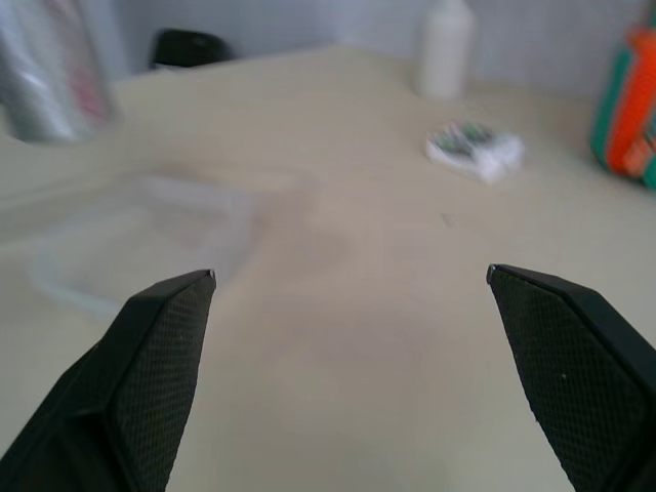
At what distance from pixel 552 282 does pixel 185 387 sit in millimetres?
76

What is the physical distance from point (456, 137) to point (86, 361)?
0.390 meters

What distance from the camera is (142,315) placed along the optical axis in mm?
70

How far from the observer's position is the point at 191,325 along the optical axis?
0.085m

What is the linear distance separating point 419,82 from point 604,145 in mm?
287

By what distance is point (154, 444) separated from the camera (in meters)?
0.066

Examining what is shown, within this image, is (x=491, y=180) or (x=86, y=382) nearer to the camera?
(x=86, y=382)

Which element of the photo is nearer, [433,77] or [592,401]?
[592,401]

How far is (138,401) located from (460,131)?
0.400 metres

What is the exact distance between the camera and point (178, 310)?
79 millimetres

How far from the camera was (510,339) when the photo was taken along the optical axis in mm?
94

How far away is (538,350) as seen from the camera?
0.265ft

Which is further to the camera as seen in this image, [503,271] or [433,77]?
[433,77]

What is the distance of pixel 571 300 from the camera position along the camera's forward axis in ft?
0.237

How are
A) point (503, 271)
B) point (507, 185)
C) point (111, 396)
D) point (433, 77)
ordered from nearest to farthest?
1. point (111, 396)
2. point (503, 271)
3. point (507, 185)
4. point (433, 77)

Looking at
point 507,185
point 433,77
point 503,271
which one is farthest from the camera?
point 433,77

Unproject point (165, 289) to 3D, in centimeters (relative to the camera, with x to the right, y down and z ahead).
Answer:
(-3.1, 0.8, 8.0)

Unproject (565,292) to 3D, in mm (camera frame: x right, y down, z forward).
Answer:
(45, 8, 74)

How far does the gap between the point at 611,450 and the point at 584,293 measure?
0.026 meters

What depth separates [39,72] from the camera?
0.642 ft

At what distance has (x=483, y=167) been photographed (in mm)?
362

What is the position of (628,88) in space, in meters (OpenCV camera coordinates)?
(0.243, -0.127, 0.319)

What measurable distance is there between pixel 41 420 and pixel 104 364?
10 mm
